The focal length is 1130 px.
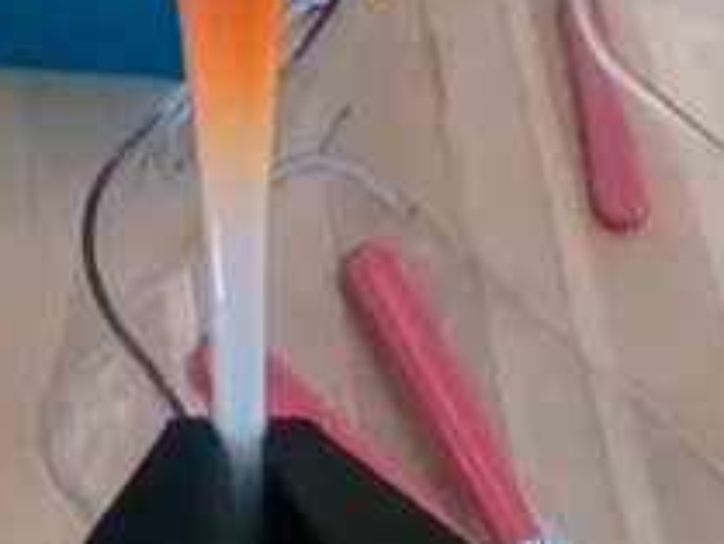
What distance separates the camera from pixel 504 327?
0.366 meters

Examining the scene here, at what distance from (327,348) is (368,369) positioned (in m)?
0.014

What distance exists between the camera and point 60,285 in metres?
0.306

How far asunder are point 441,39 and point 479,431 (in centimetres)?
15.0

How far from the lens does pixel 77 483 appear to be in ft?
0.930

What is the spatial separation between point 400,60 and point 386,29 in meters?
0.013

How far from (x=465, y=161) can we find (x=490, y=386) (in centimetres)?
8.0

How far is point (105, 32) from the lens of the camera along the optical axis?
307mm

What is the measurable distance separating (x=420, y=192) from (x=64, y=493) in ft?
0.515

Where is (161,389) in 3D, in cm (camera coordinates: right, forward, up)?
(-5.4, 29.6, -3.1)

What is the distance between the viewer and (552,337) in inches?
14.66

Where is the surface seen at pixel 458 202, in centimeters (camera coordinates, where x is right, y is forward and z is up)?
(2.9, 38.1, 2.2)

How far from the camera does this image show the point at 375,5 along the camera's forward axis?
40.6 cm

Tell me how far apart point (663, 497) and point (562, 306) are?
0.213 feet

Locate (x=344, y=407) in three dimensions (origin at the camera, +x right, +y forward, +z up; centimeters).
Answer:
(-0.6, 32.8, -3.9)

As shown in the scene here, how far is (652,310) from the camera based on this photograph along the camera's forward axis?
396 mm

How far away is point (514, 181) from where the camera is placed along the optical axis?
1.298 ft

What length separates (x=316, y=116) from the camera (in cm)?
37.2
